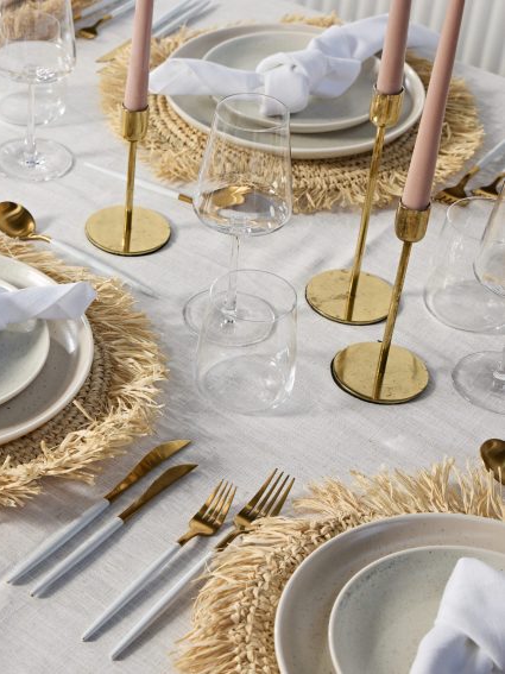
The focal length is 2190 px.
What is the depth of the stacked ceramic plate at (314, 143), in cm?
212.2
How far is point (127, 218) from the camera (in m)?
2.02
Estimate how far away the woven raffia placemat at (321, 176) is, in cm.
208.2
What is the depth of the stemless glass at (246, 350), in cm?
182.7
